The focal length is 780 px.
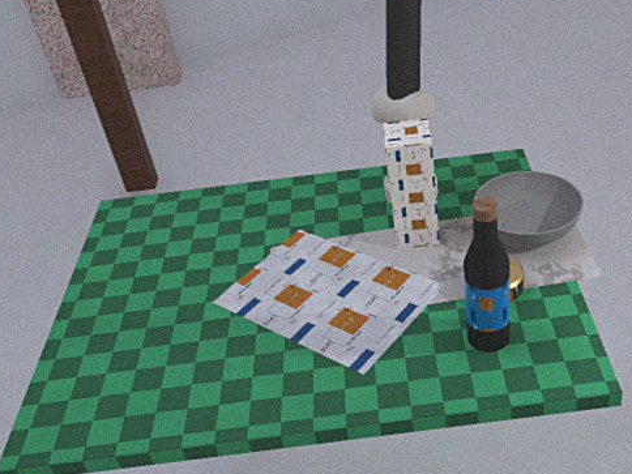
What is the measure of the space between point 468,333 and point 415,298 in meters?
0.122

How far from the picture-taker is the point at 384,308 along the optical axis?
115.8cm

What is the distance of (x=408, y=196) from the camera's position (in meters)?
1.201

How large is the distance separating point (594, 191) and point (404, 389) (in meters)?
2.017

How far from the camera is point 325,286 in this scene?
122.0cm

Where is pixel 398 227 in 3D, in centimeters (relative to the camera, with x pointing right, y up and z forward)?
(13.3, 1.5, 123.8)

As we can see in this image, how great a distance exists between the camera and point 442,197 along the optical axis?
136.0 centimetres

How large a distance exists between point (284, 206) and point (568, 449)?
1069mm

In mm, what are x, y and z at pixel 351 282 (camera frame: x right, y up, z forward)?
(57, -72, 1217)

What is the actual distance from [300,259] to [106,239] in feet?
1.212

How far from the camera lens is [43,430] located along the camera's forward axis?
1.082 meters

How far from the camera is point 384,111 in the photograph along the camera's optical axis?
4.133ft

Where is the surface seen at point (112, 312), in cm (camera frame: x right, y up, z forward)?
(-31.5, -11.8, 125.4)

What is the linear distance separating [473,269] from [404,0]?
0.440m

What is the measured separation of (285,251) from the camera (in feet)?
4.290

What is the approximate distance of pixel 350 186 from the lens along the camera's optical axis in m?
1.433

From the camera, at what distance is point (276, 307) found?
1.200 metres
